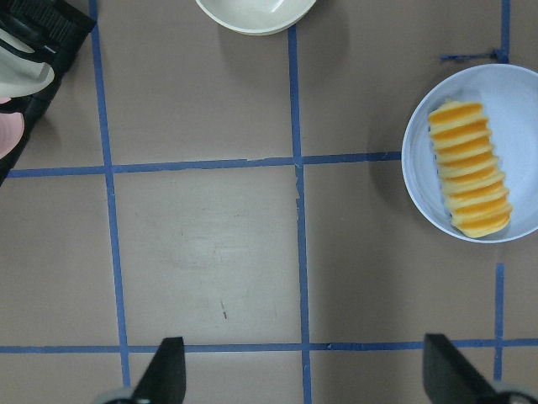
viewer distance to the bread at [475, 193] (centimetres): 42.5
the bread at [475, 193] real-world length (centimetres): 15.3
